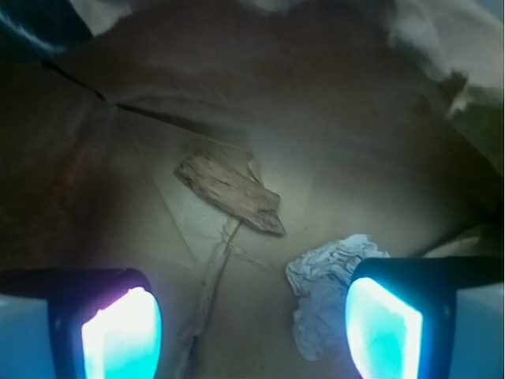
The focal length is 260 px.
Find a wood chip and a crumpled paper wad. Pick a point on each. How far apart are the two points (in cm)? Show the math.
Wood chip: at (230, 192), depth ≈ 14.7 cm
Crumpled paper wad: at (325, 285), depth ≈ 12.2 cm
Gap across the image ≈ 6.4 cm
Depth gap = 14.7 − 12.2 = 2.5 cm
Straight-line distance = √(gap across the image² + depth gap²) = √(6.4² + 2.5²) = 6.9 cm
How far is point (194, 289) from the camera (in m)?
0.148
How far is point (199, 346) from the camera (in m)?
0.147
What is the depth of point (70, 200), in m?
0.147
